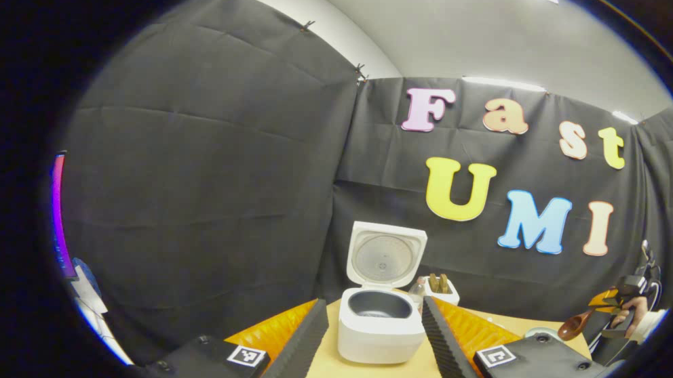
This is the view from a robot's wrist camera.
<question>Let me check the distance from the point at 253,118 to the point at 447,87.
(A) 113.2 centimeters
(B) 174.0 centimeters</question>
<answer>A</answer>
<question>Where along the depth axis is the point at 288,116, counting from the camera?
(A) 102.5 centimeters
(B) 205.6 centimeters</question>
<answer>A</answer>
<question>Depth-wise, which is further back, the point at 447,87 or the point at 536,117?
(A) the point at 536,117
(B) the point at 447,87</question>
<answer>B</answer>
<question>What distance separates the point at 253,118 from the camera?
(A) 86.3 centimeters
(B) 184.7 centimeters</question>
<answer>A</answer>
<question>Which is nearer in depth, the point at 323,149 or the point at 422,184?
(A) the point at 323,149
(B) the point at 422,184</question>
<answer>B</answer>
<question>Give me the range from the camera to the point at 442,228.
(A) 41.9 centimeters
(B) 99.1 centimeters
(C) 64.4 centimeters</question>
<answer>B</answer>
